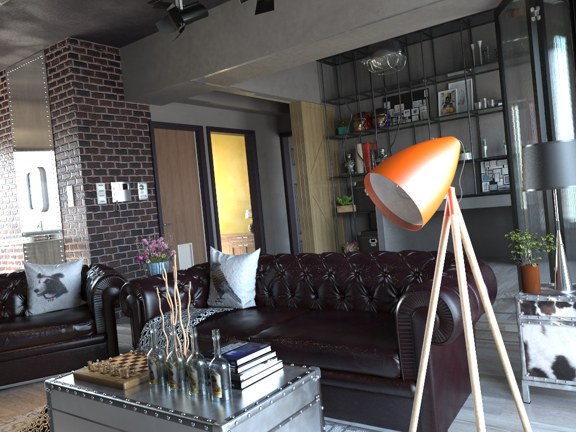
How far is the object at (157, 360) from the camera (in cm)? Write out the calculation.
Endpoints: (153, 324), (159, 389)
Actual size ~ 30.1 cm
Size in pixels = sqrt((159 - 153)**2 + (389 - 324)**2) = 65 px
Focal length ~ 500 px
Depth = focal length * actual size / size in pixels = 500 * 30.1 / 65 = 231.5 cm
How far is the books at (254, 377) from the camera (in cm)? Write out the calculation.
Endpoints: (232, 386), (282, 361)
Actual size ~ 26.4 cm
Size in pixels = sqrt((282 - 232)**2 + (386 - 361)**2) = 56 px
Depth = focal length * actual size / size in pixels = 500 * 26.4 / 56 = 235.7 cm
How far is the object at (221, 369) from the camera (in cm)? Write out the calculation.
Endpoints: (214, 329), (223, 401)
Actual size ~ 29.9 cm
Size in pixels = sqrt((223 - 214)**2 + (401 - 329)**2) = 73 px
Depth = focal length * actual size / size in pixels = 500 * 29.9 / 73 = 204.8 cm
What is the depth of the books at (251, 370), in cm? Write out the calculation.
Endpoints: (231, 378), (277, 362)
Actual size ~ 23.2 cm
Size in pixels = sqrt((277 - 231)**2 + (378 - 362)**2) = 49 px
Depth = focal length * actual size / size in pixels = 500 * 23.2 / 49 = 236.7 cm
